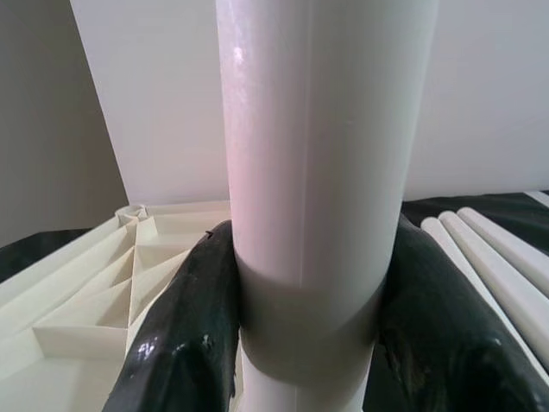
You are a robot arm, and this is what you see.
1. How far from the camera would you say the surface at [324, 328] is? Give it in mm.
69mm
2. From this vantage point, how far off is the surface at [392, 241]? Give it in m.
0.067m
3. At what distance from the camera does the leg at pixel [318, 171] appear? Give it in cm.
5.7cm
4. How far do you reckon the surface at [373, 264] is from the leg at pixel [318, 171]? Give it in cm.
2.1cm
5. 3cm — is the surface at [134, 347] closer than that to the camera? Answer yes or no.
no
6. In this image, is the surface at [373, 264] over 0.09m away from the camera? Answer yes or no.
no
